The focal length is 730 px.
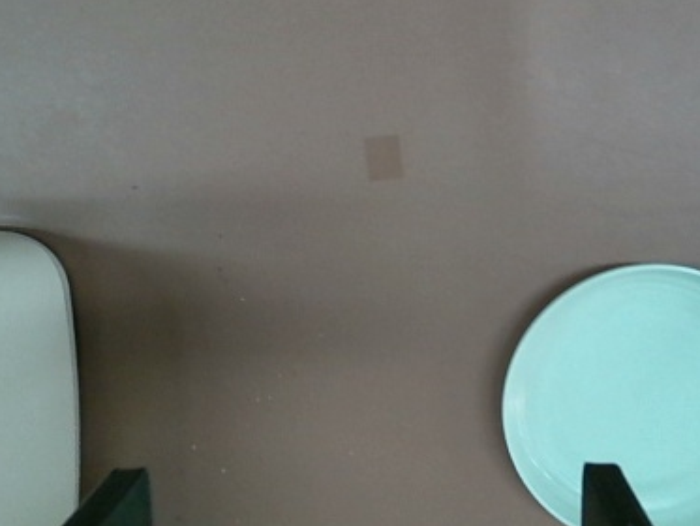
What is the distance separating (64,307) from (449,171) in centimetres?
27.8

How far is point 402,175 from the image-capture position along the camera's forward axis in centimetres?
49.6

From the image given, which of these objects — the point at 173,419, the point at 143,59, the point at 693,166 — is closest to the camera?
the point at 693,166

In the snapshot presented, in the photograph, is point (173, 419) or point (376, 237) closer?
point (376, 237)

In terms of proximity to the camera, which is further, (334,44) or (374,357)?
(374,357)

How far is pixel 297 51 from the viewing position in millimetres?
490

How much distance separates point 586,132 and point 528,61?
6.2cm

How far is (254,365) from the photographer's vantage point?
53.3 centimetres

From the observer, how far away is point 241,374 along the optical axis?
53.6 centimetres

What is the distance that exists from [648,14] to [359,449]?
363mm

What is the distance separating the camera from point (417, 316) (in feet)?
1.68

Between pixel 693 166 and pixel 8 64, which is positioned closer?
pixel 693 166

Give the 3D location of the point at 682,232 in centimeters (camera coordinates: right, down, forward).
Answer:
(22.8, -2.1, 47.9)

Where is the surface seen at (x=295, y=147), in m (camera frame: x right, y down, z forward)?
(-0.037, -0.080, 0.502)

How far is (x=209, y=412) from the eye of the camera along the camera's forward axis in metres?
0.54

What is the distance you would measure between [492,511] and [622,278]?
19.4cm

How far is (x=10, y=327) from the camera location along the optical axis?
1.490 ft

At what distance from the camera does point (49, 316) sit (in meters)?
0.50

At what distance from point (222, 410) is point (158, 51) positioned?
0.26 metres

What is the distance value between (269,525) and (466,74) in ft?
1.16

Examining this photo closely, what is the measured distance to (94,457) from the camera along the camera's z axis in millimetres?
560

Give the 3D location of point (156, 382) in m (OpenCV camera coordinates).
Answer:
(-0.137, 0.084, 0.544)

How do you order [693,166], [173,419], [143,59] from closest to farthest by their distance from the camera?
[693,166] < [143,59] < [173,419]
